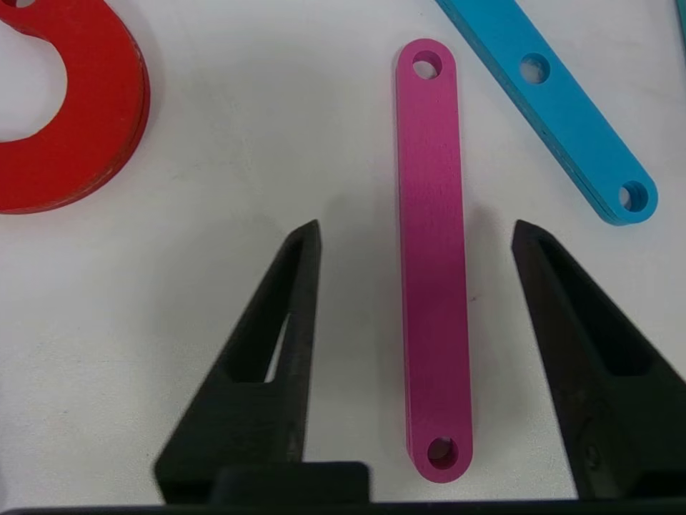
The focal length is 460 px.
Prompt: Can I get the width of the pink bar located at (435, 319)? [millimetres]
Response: About 18 millimetres, judging by the image.

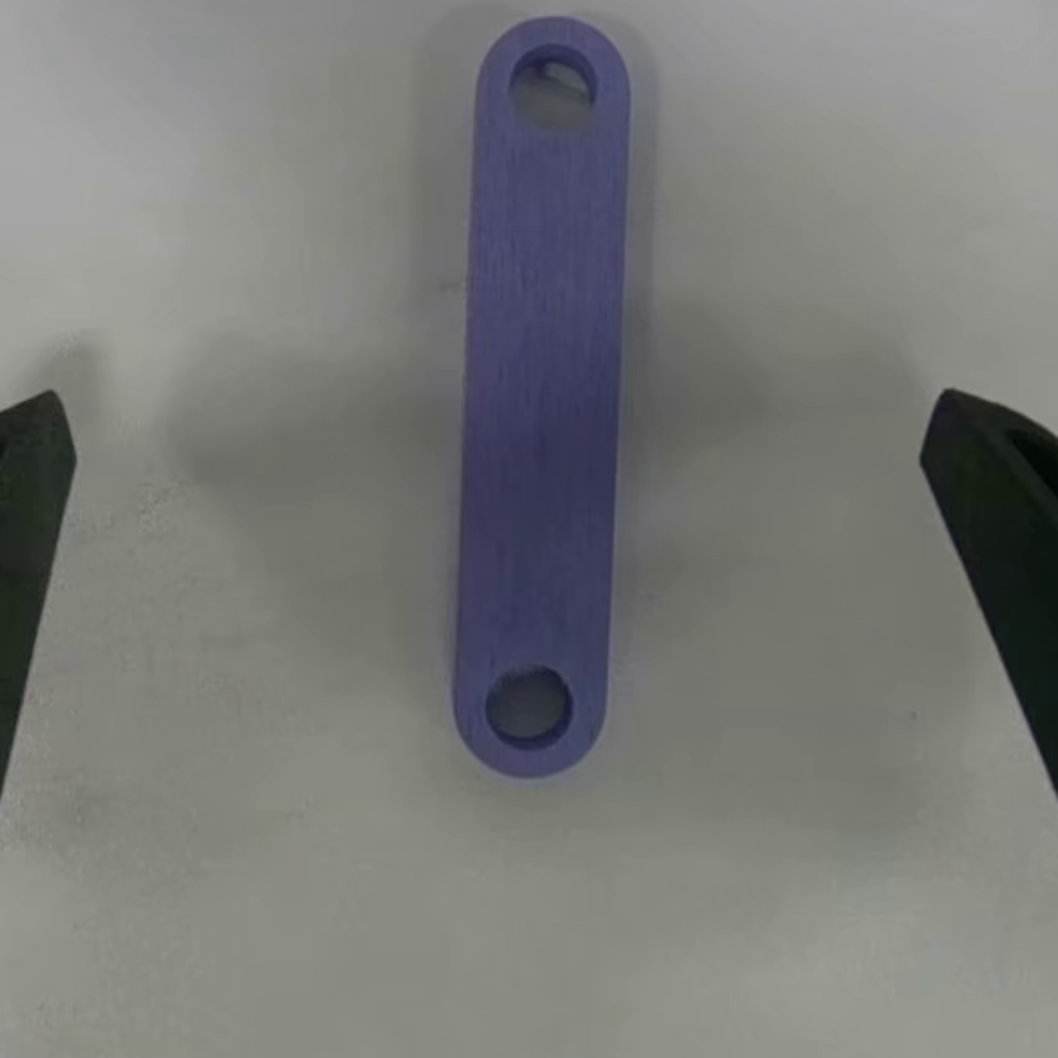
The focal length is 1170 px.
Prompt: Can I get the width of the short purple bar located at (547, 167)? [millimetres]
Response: About 18 millimetres, judging by the image.

